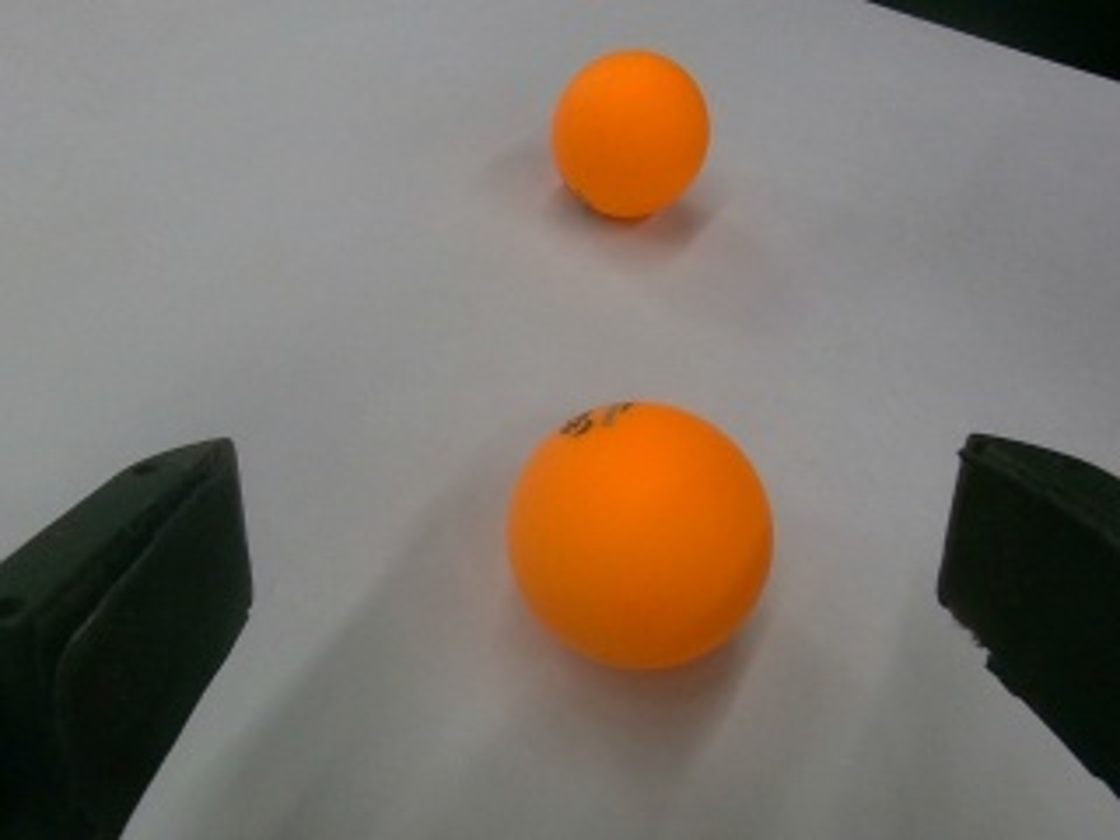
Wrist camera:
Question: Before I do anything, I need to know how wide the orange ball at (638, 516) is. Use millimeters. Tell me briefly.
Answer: For the orange ball at (638, 516), the width is 37 millimeters.

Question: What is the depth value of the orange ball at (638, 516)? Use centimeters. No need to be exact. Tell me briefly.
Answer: In camera coordinates, the orange ball at (638, 516) has a depth of 10 centimeters.

